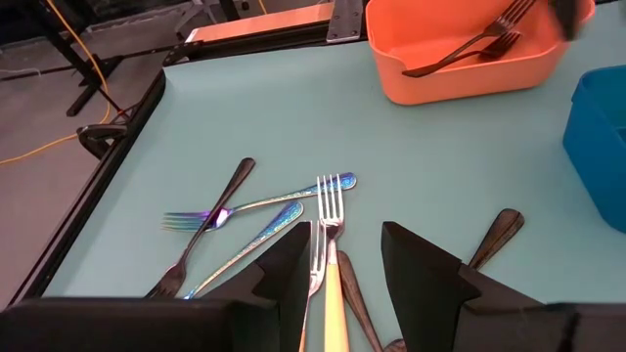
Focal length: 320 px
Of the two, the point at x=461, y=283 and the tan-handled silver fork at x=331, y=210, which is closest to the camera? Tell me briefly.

That would be the point at x=461, y=283.

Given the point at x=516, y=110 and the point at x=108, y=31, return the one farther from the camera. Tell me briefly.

The point at x=108, y=31 is deeper.

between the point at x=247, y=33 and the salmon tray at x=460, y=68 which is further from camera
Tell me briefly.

The point at x=247, y=33 is farther.

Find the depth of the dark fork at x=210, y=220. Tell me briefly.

Depth: 0.34 m.

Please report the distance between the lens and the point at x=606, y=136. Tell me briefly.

The point at x=606, y=136 sits about 0.23 m away.

